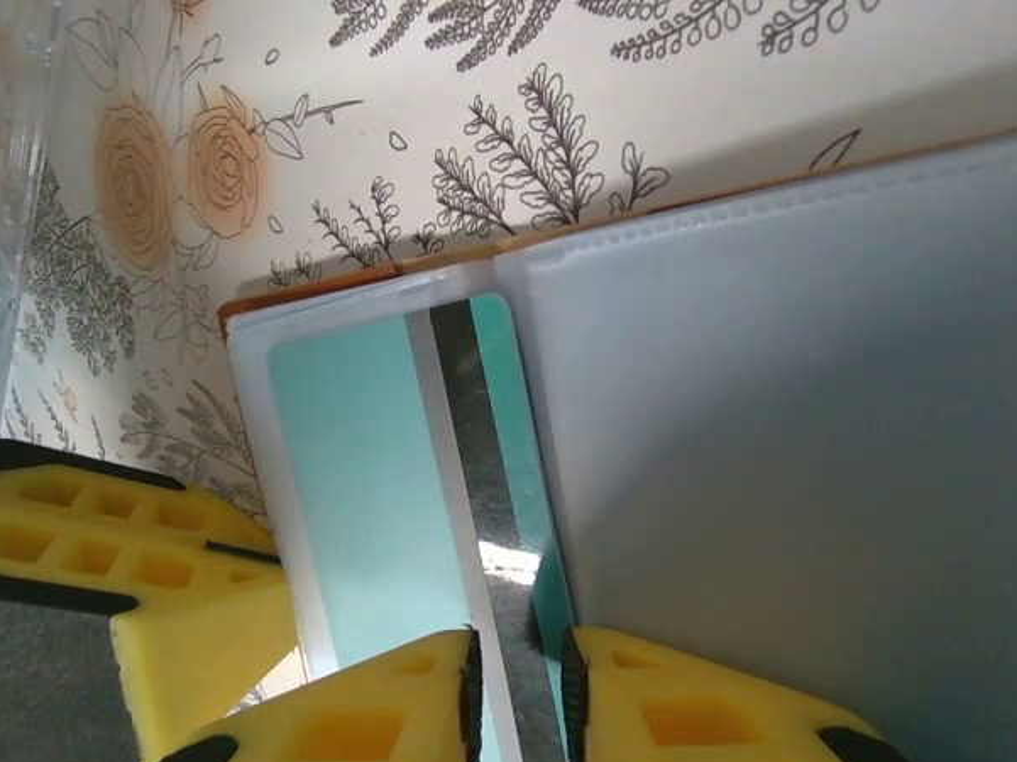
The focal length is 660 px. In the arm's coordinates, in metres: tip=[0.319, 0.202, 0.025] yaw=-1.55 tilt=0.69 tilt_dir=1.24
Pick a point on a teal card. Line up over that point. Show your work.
Teal card: pixel (351, 441)
Where the gripper would land: (546, 640)
Gap right in the picture ≈ -0.040 m
Gap up in the picture ≈ 0.025 m
Picture right, in the arm's axes = (cos(yaw), sin(yaw)) = (cos(-1.55), sin(-1.55)) = (0.021, -1.000)
Picture up, in the arm's axes = (-sin(yaw), cos(yaw)) = (1.000, 0.021)
Move = gap right × picture right + gap up × picture up = -0.040 × (0.021, -1.000) + 0.025 × (1.000, 0.021) = (0.024, 0.041) m
Target = tip + move = (0.319, 0.202) + (0.024, 0.041) = (0.343, 0.243) m
Distance to move = √(0.024² + 0.041²) = 0.048 m
Already lined up (within 0.02 m)? 0.048 ≥ 0.02, so no
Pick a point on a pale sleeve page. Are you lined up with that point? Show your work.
Pale sleeve page: pixel (782, 441)
Where the gripper would land: (546, 640)
Gap right in the picture ≈ 0.030 m
Gap up in the picture ≈ 0.035 m
Picture right, in the arm's axes = (cos(yaw), sin(yaw)) = (cos(-1.55), sin(-1.55)) = (0.021, -1.000)
Picture up, in the arm's axes = (-sin(yaw), cos(yaw)) = (1.000, 0.021)
Move = gap right × picture right + gap up × picture up = 0.030 × (0.021, -1.000) + 0.035 × (1.000, 0.021) = (0.036, -0.029) m
Target = tip + move = (0.319, 0.202) + (0.036, -0.029) = (0.355, 0.173) m
Distance to move = √(0.036² + (-0.029)²) = 0.046 m
Lined up (within 0.02 m)? 0.046 ≥ 0.02, so no
